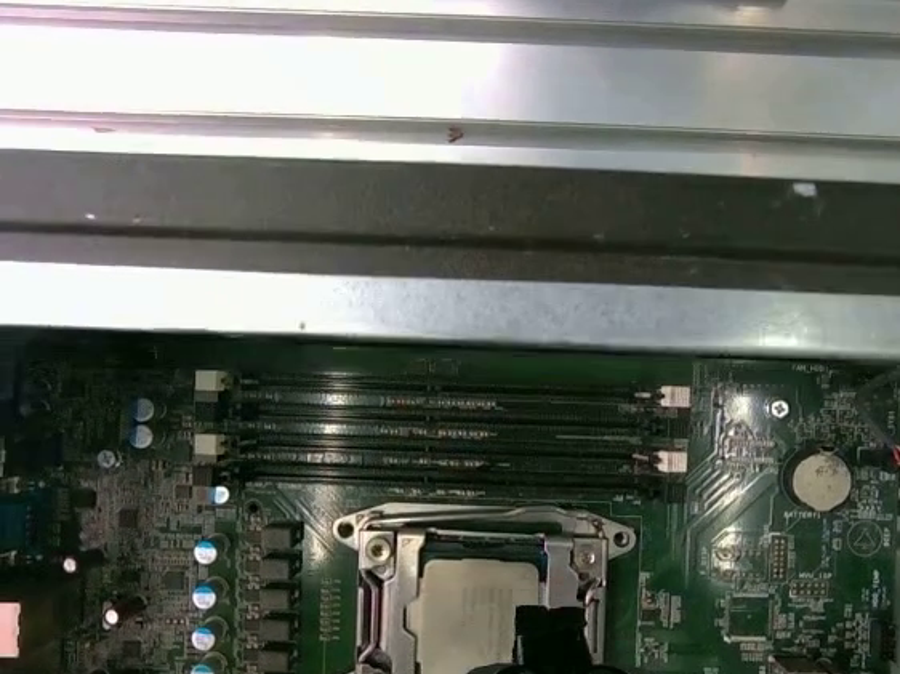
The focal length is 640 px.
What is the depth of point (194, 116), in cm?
24.0
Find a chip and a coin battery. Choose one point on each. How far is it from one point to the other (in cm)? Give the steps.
Chip: pixel (466, 617), depth: about 20.9 cm
Coin battery: pixel (820, 474), depth: about 21.1 cm
Difference in the image plane: about 12.7 cm
Depth difference = 21.1 - 20.9 = 0.2 cm
Distance = sqrt(difference in the image plane^2 + depth difference^2) = sqrt(12.7^2 + 0.2^2) = 12.7 cm
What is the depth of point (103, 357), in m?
0.215
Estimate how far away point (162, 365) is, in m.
0.216
